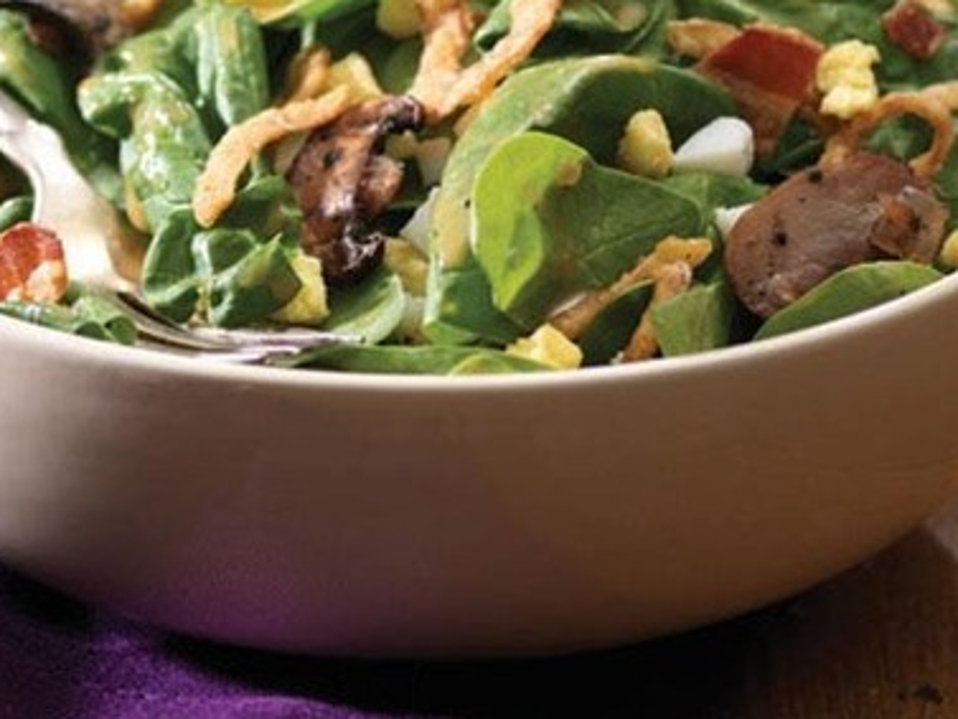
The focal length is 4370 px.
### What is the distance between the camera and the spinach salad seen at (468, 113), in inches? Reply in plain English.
The z-distance from the camera to the spinach salad seen at (468, 113) is 25.4 inches.

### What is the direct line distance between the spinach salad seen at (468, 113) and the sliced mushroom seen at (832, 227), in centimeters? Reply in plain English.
In the real scene, the spinach salad seen at (468, 113) and the sliced mushroom seen at (832, 227) are separated by 6.2 centimeters, point to point.

